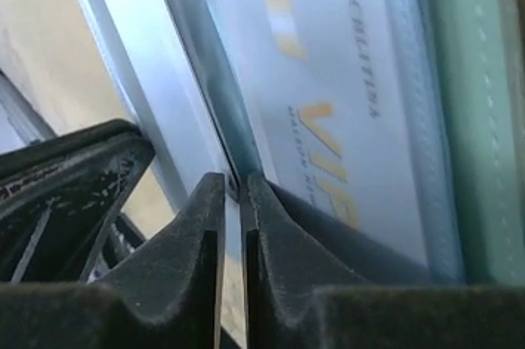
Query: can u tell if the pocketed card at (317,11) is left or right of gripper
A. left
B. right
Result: B.
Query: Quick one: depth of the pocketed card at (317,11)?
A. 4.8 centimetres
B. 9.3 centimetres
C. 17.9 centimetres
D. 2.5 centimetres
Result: B.
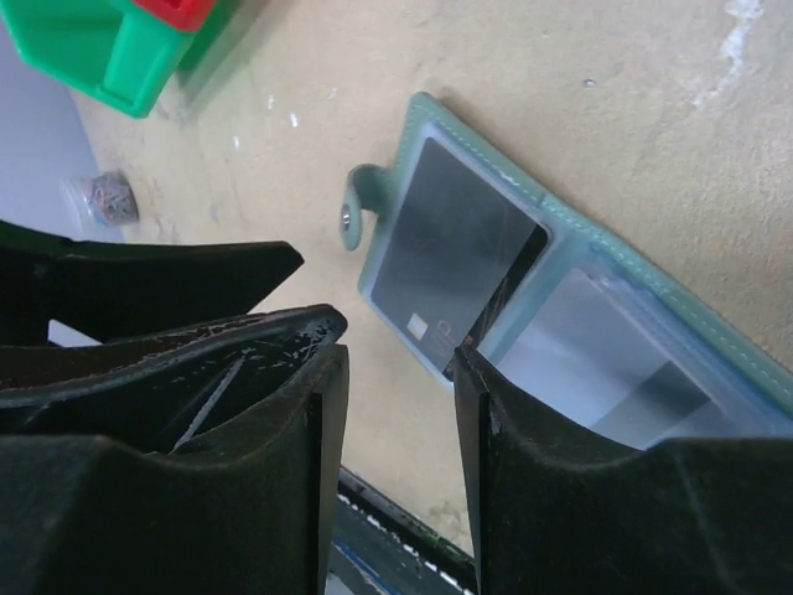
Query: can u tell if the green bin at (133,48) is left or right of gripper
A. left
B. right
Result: A.
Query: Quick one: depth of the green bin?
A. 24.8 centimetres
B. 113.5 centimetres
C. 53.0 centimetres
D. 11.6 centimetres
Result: A.
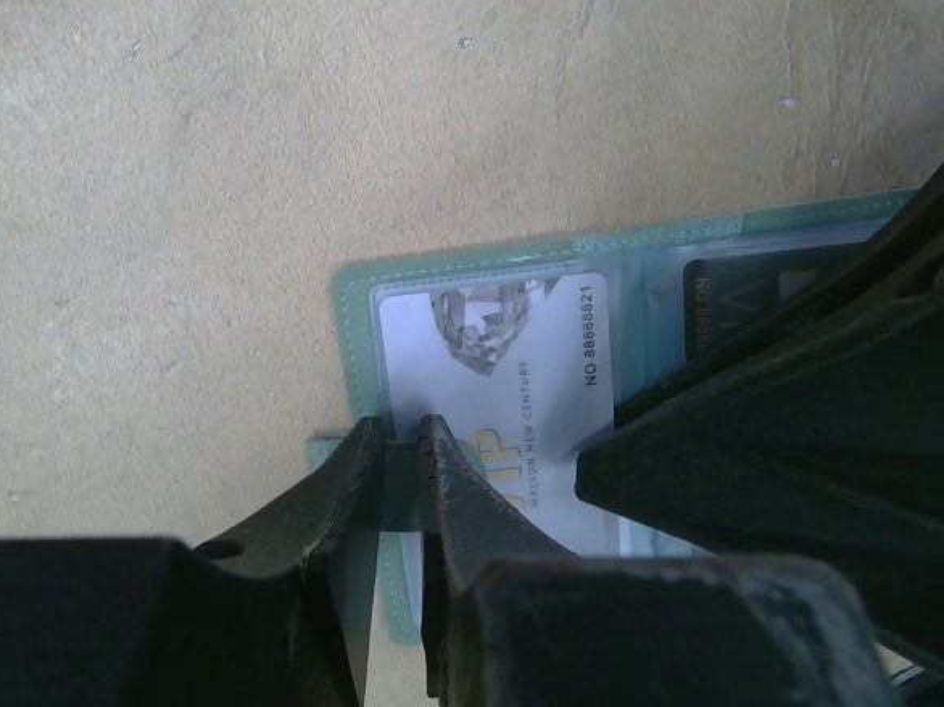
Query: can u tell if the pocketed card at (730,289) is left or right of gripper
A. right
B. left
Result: A.
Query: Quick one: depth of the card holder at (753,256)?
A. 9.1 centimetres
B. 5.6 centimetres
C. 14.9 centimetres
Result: C.
